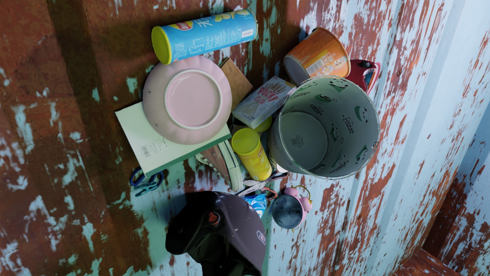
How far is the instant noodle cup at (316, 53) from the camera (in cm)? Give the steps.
Edge pixels: (283, 60), (350, 60)
True size ≈ 17.1 cm
Apparent size = 350 − 283 = 67 px
Focal length ≈ 350 px
Distance = focal length × true size / apparent size = 350 × 17.1 / 67 = 89.3 cm
